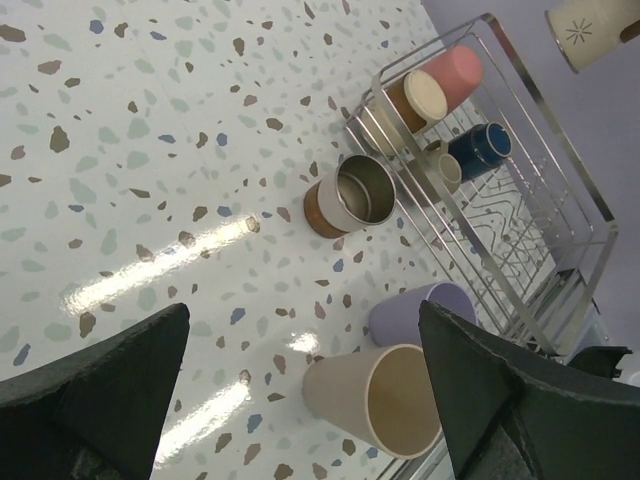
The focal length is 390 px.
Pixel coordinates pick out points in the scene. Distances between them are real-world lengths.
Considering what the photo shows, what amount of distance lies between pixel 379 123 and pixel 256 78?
15.6 centimetres

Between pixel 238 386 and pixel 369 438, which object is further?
pixel 238 386

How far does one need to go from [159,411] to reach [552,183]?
73.8cm

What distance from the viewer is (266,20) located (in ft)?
1.606

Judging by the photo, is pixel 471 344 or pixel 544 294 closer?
pixel 471 344

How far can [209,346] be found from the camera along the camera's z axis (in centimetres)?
36.5

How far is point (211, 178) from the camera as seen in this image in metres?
0.404

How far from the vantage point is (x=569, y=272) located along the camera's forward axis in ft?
2.396

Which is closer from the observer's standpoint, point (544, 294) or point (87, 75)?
point (87, 75)

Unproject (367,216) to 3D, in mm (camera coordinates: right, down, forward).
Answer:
(47, -31, 449)

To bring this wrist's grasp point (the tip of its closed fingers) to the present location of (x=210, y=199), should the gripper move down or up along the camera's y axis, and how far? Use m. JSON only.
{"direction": "up", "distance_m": 0.069}

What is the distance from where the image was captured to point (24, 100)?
0.332 metres

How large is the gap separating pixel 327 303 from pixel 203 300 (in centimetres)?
13.8

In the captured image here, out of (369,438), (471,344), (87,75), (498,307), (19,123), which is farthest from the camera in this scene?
(498,307)

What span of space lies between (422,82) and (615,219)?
455 mm

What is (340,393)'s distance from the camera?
328 millimetres

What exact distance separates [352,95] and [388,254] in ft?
0.740

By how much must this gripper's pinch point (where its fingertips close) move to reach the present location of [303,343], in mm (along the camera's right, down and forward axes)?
(-16, 82, 267)

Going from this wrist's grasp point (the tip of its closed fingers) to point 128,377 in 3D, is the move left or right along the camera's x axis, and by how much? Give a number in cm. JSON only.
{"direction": "left", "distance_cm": 4.3}

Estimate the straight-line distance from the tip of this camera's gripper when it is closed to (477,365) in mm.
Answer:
70

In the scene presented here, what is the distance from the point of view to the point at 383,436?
328 mm

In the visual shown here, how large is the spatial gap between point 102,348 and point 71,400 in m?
0.022

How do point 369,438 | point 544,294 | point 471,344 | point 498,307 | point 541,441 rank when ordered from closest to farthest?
point 541,441, point 471,344, point 369,438, point 498,307, point 544,294

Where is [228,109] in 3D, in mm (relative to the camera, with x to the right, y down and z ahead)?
(-109, -149, 433)

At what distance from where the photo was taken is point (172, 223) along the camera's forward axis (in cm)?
37.4

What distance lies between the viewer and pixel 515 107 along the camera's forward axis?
0.683 meters

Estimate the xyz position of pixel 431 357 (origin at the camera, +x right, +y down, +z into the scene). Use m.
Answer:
(0.036, 0.039, 0.132)
